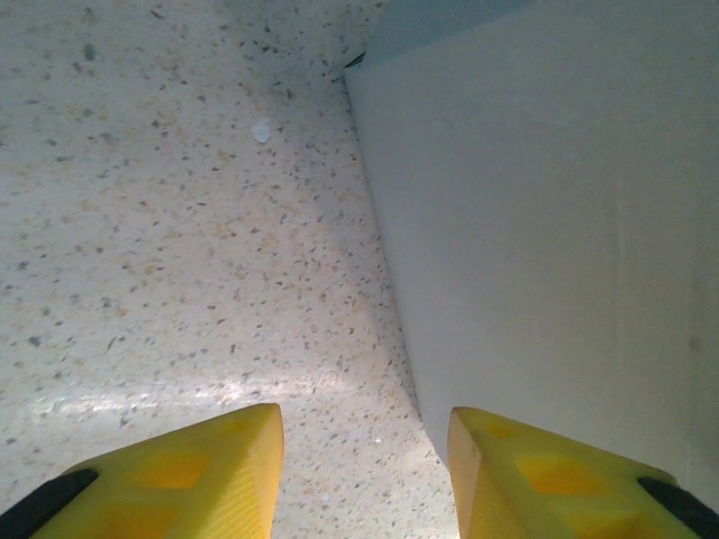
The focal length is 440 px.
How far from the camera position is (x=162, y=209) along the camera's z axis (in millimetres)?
170

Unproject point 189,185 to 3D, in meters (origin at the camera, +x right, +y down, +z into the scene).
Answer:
(-0.067, -0.033, 0.172)

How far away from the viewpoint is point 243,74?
172 mm

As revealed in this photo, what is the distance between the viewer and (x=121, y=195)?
0.162 metres

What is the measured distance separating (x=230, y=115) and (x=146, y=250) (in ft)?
0.207

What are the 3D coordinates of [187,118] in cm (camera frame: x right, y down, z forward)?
(-6.6, -5.8, 16.6)

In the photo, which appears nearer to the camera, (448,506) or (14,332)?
(14,332)

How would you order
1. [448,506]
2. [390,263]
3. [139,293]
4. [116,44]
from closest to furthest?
[116,44] < [139,293] < [390,263] < [448,506]

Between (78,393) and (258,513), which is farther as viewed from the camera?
(78,393)

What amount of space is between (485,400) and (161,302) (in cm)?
13.6

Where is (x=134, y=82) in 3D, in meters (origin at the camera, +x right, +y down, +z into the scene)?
(-0.081, -0.067, 0.156)

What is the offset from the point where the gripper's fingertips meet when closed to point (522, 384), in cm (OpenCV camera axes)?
(5.2, 0.3, 4.8)

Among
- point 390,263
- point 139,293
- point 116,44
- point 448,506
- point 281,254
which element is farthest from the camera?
point 448,506

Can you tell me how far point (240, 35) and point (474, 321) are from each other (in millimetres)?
141

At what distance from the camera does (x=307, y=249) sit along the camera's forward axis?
201mm

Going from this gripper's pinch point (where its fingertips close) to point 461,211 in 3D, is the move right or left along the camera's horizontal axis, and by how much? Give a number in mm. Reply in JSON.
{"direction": "right", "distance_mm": 32}

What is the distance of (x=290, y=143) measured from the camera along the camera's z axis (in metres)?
0.186

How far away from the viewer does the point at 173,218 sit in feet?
0.565

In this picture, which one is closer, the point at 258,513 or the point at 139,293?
the point at 258,513

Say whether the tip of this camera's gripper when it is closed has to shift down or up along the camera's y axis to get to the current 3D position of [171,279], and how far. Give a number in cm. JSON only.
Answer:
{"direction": "up", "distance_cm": 3.0}

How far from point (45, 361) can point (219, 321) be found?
0.065m

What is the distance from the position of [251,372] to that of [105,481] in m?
0.143

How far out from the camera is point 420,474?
10.59 inches

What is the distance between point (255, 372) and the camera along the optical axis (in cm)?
20.3

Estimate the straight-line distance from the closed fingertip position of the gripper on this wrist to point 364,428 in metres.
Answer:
0.157

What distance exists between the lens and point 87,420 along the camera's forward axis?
0.573 ft
